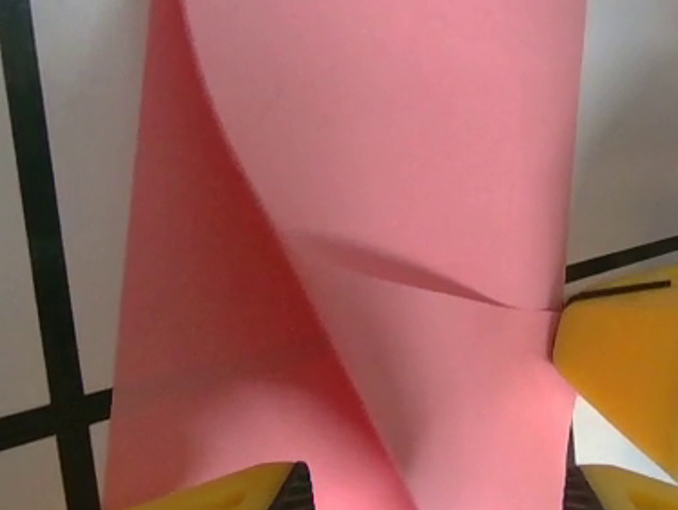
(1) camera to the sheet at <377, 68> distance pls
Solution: Looks like 12.2 cm.
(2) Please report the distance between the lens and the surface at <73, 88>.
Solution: I'd estimate 9.3 cm.
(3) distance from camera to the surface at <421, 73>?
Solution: About 12.7 cm from the camera.
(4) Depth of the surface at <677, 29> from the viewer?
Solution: I'd say 18.1 cm.
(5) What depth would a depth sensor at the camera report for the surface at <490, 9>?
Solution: 13.8 cm or so.
